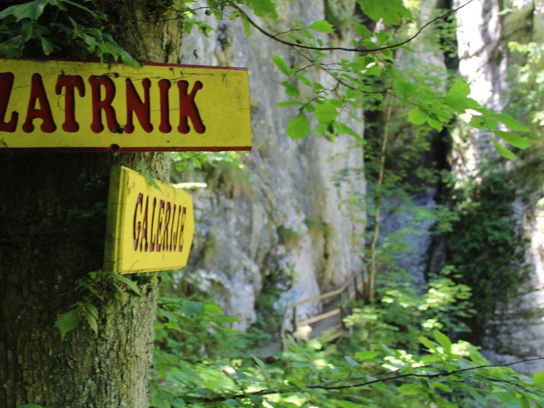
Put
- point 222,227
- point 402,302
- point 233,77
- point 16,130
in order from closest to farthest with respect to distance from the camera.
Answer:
point 16,130
point 233,77
point 402,302
point 222,227

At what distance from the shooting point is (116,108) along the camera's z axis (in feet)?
3.81

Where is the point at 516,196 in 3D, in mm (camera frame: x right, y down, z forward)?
(5767, -182, 11350)

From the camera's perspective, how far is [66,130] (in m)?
1.11

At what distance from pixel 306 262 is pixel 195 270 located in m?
4.16

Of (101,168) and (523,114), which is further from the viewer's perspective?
(523,114)

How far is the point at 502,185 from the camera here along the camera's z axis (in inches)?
461

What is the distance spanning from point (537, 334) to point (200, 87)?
33.8ft

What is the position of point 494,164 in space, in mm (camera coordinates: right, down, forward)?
(5613, -989, 12133)

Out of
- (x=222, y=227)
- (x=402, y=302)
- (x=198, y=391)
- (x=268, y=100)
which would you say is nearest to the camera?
(x=198, y=391)

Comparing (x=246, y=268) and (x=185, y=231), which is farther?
(x=246, y=268)

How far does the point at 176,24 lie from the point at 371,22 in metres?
14.5

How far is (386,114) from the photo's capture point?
9.13 metres

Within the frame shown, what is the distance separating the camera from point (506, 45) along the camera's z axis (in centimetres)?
1282

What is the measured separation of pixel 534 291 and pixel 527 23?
23.2 ft

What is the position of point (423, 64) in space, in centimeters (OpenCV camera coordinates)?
(245, -224, 777)

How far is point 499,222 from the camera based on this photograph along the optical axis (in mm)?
11365

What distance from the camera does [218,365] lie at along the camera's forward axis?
1828 mm

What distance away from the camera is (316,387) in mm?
1619

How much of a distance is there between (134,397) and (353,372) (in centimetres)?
90

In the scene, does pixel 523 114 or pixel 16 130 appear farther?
pixel 523 114

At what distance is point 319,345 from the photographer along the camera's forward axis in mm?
5728

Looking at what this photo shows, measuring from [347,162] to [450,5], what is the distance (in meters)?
6.87
